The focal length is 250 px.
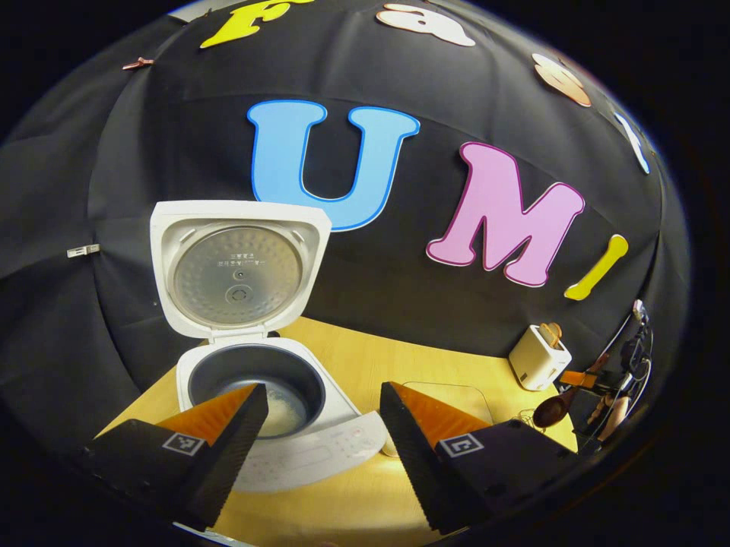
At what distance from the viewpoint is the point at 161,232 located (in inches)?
7.52

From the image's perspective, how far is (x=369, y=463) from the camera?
317mm

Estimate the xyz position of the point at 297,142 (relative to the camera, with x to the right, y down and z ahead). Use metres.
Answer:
(-0.118, -0.289, 0.394)

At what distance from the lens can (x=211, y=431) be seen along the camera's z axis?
68mm

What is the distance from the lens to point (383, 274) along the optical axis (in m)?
0.56

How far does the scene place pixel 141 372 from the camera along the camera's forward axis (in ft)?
1.67

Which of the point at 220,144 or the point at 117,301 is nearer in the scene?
the point at 220,144

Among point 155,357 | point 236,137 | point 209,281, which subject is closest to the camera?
point 209,281

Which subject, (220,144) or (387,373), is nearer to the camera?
(220,144)

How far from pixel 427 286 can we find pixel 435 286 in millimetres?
19

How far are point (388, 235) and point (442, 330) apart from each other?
0.36 metres

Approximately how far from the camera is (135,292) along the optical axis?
1.602ft

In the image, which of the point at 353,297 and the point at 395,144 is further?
the point at 353,297

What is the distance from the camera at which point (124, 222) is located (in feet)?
1.33

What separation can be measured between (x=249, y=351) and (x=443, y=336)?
0.55m

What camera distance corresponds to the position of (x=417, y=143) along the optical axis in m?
0.39

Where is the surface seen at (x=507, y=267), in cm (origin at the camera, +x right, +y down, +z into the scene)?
(34.5, -1.8, 51.6)

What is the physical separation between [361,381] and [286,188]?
527 mm

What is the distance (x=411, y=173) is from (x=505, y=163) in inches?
7.94

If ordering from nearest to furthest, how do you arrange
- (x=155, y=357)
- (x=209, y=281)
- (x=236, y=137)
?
(x=209, y=281) → (x=236, y=137) → (x=155, y=357)

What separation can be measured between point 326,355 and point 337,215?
39.9 cm

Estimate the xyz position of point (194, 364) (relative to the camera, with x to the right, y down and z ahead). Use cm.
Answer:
(-24.7, 15.5, 27.2)

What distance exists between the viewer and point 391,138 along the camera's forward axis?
385mm
